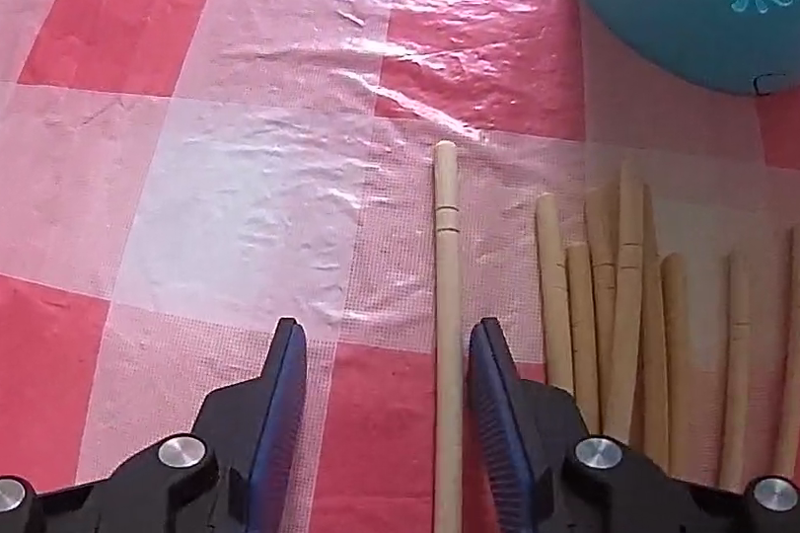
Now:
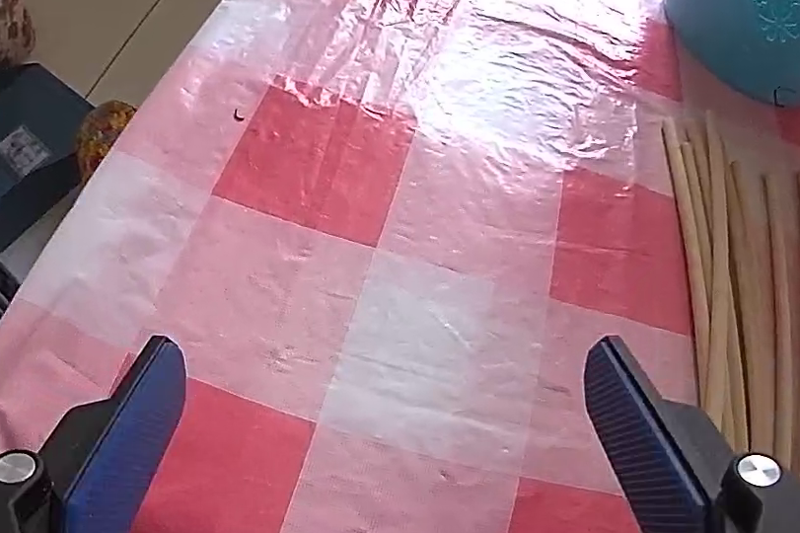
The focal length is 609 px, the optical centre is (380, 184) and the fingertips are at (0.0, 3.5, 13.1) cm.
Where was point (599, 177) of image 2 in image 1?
[401, 359]
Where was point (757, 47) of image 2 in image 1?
[716, 21]
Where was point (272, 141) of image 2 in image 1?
out of view
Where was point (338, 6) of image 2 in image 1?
[26, 106]
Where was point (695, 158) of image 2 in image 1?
[591, 272]
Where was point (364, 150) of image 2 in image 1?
[43, 369]
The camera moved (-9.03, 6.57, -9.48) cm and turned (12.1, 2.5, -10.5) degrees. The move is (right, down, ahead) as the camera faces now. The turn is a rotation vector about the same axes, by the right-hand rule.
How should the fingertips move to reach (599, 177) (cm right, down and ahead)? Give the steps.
In image 1: (401, 359)
Lens distortion: small
Corrected for the turn = (401, 359) rotated by (-12.1, -2.5, 10.5) degrees = (327, 508)
Parallax in y = 508 − 177 = 331 px
Pixels from centre = 508 − 184 = 324 px
Depth = (focal length × move down − pixels from centre × move ahead) ÷ parallax = (609 × 6.57 − 324 × (-9.48)) ÷ 331 = (4001.13 − (-3071.52)) ÷ 331 = 7072.65 ÷ 331 = 21.4 cm
Right of the camera ≈ 8.0 cm
Down from the camera ≈ -0.2 cm
From the fingertips = (right, down, depth) − fingertips = (8.0, -0.2, 21.4) − (0.0, 3.5, 13.1) = (8.0, -3.7, 8.3) cm
Would the fingertips close on that exact spot? no
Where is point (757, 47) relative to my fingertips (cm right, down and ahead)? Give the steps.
In image 1: (716, 21)
Lens distortion: too large to triangulate
Depth by eye ≈ 23.5 cm
Right of the camera ≈ 17.2 cm
Down from the camera ≈ -6.2 cm
From the fingertips = (right, down, depth) − fingertips = (17.2, -6.2, 23.5) − (0.0, 3.5, 13.1) = (17.2, -9.7, 10.4) cm
Would the fingertips close on that exact spot? no
